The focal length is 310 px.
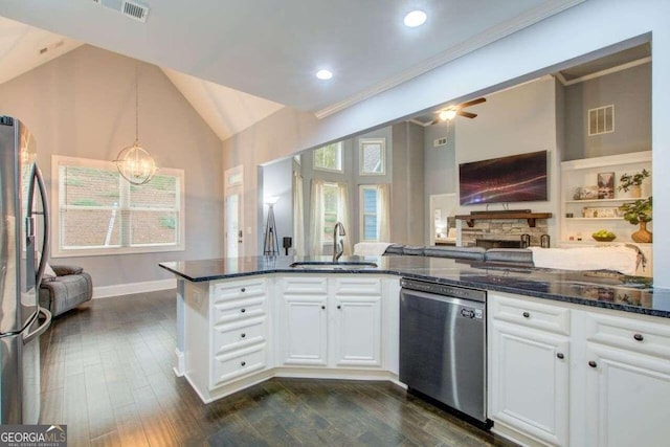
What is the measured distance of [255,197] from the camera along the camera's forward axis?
17.7 ft

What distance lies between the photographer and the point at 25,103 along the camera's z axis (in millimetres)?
4828

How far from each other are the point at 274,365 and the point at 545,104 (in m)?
6.99

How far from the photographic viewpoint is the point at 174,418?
2053 millimetres

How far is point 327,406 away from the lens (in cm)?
218

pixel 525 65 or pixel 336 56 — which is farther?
pixel 336 56

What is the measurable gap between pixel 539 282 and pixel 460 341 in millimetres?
631

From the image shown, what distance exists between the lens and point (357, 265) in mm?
2822

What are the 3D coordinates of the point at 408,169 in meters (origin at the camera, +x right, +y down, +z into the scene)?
(2.17, -1.60, 9.03)

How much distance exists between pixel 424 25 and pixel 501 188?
543 centimetres

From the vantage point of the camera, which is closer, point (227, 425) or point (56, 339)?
point (227, 425)

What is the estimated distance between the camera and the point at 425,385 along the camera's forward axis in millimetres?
2193

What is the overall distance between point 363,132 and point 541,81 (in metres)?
5.07

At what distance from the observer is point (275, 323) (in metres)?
2.56

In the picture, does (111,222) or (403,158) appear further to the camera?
(403,158)

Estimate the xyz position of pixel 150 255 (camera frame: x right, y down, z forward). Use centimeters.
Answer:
(-360, 63, 599)

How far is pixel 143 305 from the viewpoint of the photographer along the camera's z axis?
4.92 metres

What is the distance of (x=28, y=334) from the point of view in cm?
163

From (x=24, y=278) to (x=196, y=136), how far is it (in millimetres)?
5577

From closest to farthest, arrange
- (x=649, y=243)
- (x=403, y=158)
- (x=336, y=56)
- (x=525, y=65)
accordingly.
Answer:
(x=525, y=65)
(x=336, y=56)
(x=649, y=243)
(x=403, y=158)

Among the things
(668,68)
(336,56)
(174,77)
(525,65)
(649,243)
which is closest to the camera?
(668,68)

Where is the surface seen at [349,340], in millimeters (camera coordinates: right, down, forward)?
(116, 964, 2523)

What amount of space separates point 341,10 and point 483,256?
285cm
